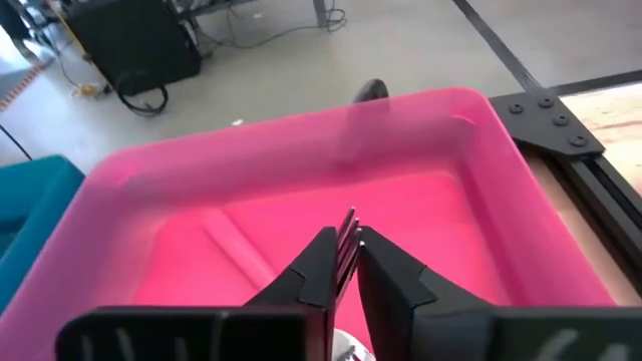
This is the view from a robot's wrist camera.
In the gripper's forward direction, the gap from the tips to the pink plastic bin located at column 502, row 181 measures 2.4 inches.
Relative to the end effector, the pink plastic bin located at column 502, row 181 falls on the right.
